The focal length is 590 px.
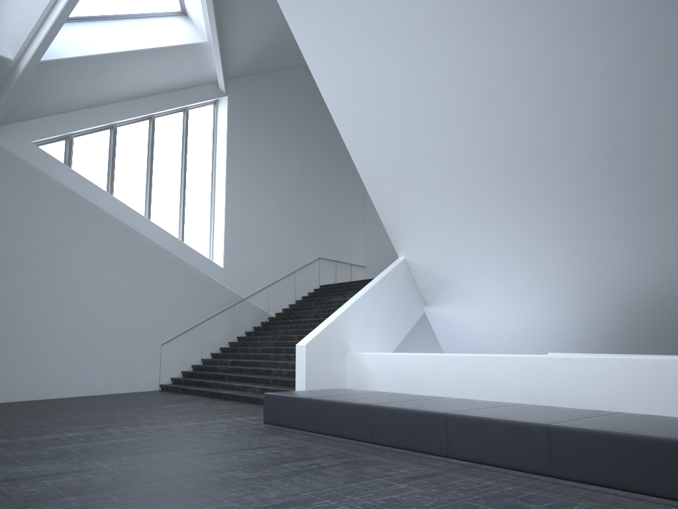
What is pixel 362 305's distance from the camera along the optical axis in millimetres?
14007

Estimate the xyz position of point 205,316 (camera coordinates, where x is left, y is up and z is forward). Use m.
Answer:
(4.13, -1.92, 18.17)

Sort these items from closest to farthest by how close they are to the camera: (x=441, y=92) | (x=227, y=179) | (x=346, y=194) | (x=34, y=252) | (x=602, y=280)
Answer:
1. (x=441, y=92)
2. (x=602, y=280)
3. (x=34, y=252)
4. (x=227, y=179)
5. (x=346, y=194)

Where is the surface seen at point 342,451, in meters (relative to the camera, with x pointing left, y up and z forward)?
(-0.04, -2.36, 7.05)

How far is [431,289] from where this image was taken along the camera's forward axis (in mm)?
17273

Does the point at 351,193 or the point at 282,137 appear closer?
the point at 282,137

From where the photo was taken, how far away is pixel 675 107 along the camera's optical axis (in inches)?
319

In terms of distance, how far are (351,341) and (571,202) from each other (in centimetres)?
557

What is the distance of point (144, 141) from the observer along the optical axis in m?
17.6

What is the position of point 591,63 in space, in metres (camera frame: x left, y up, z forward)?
(-3.61, 2.73, 8.40)

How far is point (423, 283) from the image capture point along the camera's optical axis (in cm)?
1729

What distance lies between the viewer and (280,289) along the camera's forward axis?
21.2 meters

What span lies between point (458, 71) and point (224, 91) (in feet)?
37.1

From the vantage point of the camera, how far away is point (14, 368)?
13.4m

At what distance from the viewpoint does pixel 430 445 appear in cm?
609

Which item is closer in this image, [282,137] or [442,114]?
[442,114]

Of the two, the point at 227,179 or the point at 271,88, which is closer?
the point at 227,179

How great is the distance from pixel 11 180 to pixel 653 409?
13726 millimetres

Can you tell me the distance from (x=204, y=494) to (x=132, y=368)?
1175 cm

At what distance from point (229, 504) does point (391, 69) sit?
28.7 feet

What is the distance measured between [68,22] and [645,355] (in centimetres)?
1388

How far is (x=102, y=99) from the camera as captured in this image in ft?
51.0

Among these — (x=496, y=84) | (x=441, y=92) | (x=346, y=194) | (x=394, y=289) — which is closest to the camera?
(x=496, y=84)
